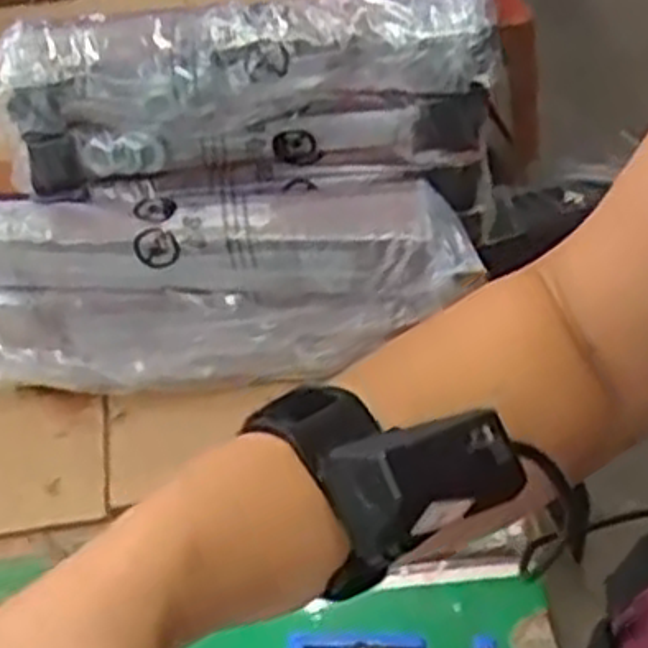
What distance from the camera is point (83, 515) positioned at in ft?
2.584

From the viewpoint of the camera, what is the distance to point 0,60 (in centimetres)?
76.8

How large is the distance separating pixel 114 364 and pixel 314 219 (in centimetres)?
19.8

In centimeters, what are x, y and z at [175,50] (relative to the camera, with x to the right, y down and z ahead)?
(-10.9, -19.8, 78.2)

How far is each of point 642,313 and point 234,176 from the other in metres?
0.494

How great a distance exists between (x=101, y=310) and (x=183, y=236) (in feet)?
0.292

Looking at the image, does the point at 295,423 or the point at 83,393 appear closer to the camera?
the point at 295,423

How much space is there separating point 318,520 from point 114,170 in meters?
0.544

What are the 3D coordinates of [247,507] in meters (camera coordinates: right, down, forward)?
(-0.024, 0.058, 0.329)

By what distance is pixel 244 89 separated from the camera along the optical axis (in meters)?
0.794

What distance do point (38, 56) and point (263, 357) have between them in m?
0.277

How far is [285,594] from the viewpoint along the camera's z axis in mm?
350

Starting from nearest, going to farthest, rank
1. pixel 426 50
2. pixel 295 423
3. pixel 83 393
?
pixel 295 423
pixel 426 50
pixel 83 393

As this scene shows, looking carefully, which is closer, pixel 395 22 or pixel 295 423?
pixel 295 423

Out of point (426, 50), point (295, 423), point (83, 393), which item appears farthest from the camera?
point (83, 393)

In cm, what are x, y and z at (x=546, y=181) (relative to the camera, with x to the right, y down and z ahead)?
(34.9, -22.2, 169.8)

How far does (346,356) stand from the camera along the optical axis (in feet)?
2.728

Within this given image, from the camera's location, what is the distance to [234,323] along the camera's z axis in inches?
32.04

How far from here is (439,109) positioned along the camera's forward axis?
806 millimetres

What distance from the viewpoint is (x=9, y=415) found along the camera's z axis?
86.6cm

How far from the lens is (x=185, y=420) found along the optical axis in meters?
0.835

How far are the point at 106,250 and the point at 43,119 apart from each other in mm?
108
